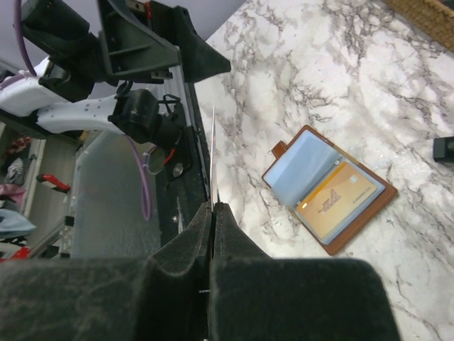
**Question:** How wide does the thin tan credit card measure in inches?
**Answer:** 2.0

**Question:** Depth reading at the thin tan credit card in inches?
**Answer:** 13.1

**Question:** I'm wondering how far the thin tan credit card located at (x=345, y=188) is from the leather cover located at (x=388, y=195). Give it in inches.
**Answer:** 1.8

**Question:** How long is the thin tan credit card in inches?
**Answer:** 3.4

